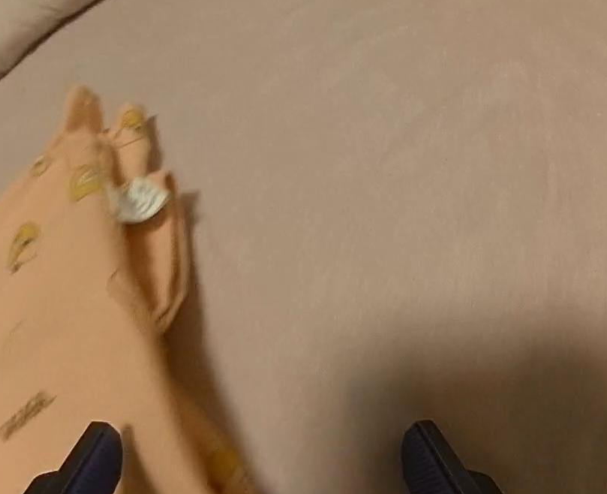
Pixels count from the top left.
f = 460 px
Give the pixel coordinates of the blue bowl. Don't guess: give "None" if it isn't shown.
None
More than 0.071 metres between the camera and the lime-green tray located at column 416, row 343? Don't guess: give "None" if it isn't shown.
None
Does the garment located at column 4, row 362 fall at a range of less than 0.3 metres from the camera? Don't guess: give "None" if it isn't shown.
Yes.
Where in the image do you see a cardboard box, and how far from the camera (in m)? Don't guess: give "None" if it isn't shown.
None
